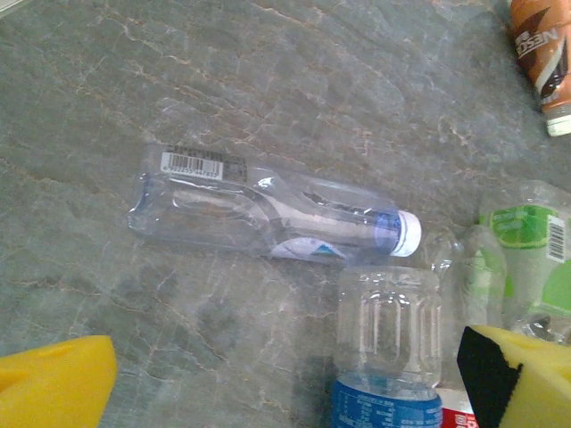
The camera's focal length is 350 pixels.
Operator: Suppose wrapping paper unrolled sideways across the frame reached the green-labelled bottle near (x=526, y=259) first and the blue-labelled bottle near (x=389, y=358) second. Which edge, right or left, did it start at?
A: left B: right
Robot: B
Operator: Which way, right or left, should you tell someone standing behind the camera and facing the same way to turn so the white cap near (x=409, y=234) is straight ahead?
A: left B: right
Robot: B
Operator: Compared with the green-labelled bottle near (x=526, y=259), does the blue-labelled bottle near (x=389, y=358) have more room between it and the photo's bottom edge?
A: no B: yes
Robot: A
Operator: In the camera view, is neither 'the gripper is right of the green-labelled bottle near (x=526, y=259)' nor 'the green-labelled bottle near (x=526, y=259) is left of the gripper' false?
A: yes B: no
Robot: B
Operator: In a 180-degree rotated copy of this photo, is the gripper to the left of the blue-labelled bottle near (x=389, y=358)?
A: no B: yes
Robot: A
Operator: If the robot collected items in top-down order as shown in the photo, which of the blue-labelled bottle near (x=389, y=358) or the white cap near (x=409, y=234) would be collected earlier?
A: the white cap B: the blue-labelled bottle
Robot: A
